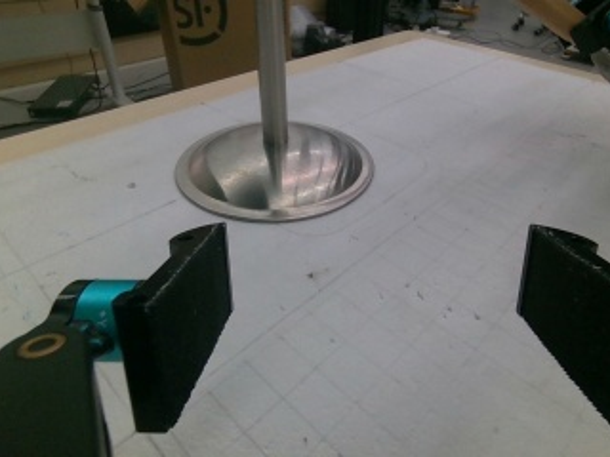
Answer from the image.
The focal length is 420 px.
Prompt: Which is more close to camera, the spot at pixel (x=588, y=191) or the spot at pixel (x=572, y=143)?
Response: In this photo, of the spot at pixel (x=588, y=191) and the spot at pixel (x=572, y=143), the one closer to the camera is the spot at pixel (x=588, y=191).

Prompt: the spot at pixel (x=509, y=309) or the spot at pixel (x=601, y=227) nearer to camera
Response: Comparing the spot at pixel (x=509, y=309) with the spot at pixel (x=601, y=227), the nearer to the camera is the spot at pixel (x=509, y=309).

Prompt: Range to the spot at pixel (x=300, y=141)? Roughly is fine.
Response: The scene depth at the spot at pixel (x=300, y=141) is 345 mm.

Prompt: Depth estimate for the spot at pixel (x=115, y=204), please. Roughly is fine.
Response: From where the picture was taken, the spot at pixel (x=115, y=204) is about 287 mm away.

